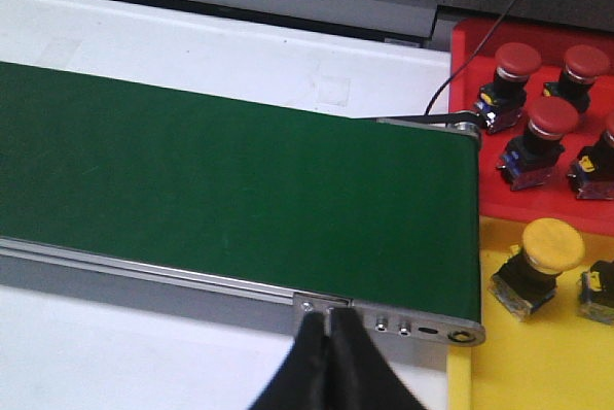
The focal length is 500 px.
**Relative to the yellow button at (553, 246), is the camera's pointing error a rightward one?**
No

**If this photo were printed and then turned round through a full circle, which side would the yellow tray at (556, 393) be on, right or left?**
Right

